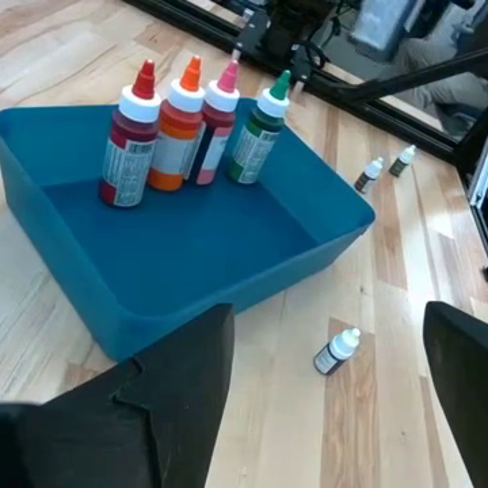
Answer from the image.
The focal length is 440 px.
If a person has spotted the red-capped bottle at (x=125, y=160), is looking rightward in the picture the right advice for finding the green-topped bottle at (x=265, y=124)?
yes
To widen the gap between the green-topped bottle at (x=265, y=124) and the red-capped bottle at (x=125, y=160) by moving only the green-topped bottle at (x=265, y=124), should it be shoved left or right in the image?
right
